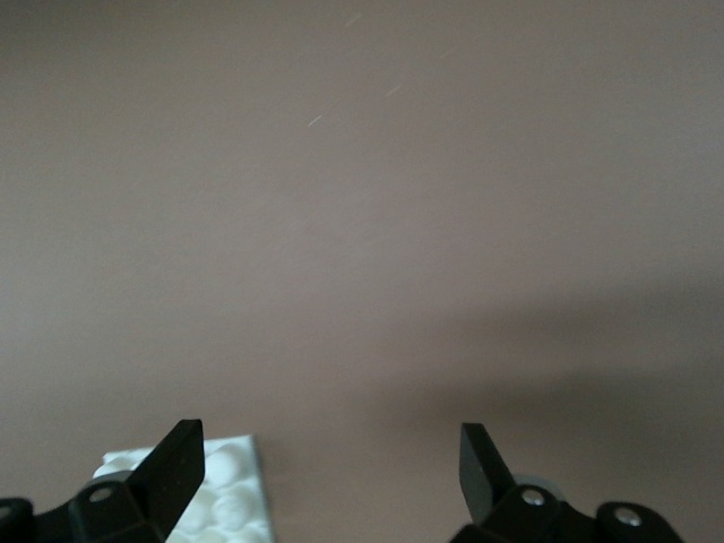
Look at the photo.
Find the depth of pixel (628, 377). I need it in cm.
Looks like 27 cm.
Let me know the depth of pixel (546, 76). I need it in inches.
Close to 11 in.
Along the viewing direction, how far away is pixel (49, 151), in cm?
Its depth is about 36 cm.
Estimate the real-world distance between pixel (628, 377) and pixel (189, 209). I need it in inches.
They're about 13 in apart.
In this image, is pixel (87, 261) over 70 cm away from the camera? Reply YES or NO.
NO
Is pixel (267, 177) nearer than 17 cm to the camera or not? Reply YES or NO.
NO
